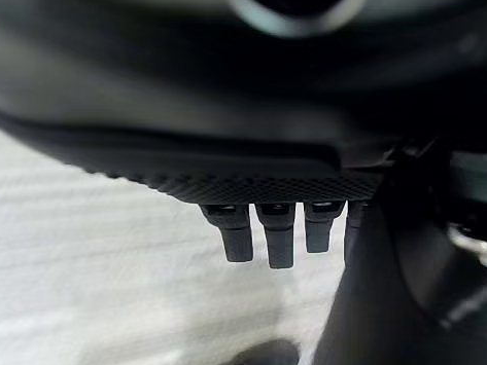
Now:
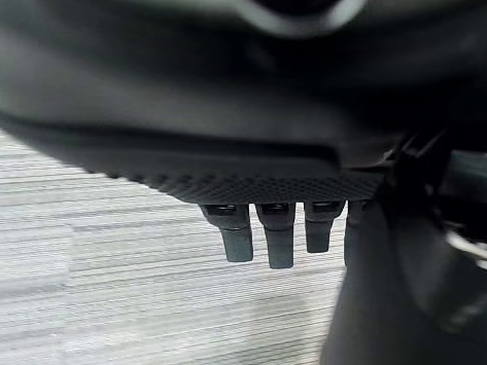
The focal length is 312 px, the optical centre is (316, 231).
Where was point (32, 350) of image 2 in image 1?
out of view
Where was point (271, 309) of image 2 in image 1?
[219, 291]
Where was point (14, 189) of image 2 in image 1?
out of view
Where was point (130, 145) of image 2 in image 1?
on the gripper
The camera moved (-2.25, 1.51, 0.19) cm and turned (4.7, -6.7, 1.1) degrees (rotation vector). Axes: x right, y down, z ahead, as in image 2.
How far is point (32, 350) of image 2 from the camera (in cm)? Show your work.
Match in image 1: out of view, so can't triangulate
Estimated depth ~ 49.4 cm
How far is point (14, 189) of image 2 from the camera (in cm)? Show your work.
Match in image 1: out of view, so can't triangulate
Estimated depth ~ 53.9 cm
